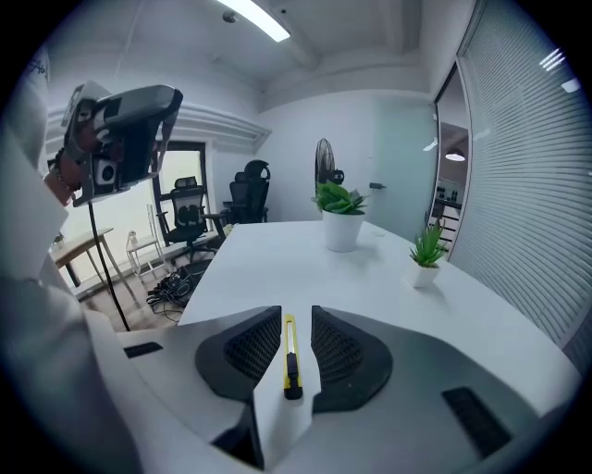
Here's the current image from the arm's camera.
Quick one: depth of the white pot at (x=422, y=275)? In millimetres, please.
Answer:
193 mm, roughly.
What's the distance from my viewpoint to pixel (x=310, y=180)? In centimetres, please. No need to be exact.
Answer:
Around 230 cm.
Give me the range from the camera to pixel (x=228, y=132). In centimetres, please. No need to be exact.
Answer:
It's 212 cm away.
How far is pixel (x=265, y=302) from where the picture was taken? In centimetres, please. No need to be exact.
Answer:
Somewhere near 21 cm.
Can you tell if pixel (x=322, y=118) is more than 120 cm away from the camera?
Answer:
yep
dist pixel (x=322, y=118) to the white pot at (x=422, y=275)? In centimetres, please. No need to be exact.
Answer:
Somewhere around 259 cm.
